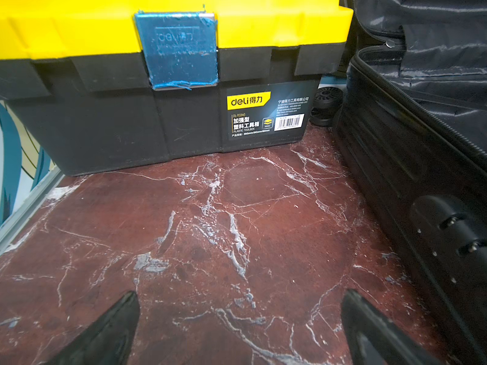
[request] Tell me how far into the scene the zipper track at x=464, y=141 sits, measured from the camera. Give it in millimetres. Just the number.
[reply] 131
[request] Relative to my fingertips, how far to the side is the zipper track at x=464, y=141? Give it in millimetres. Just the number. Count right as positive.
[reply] +144
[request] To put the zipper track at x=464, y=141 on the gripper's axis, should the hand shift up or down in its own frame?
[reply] up
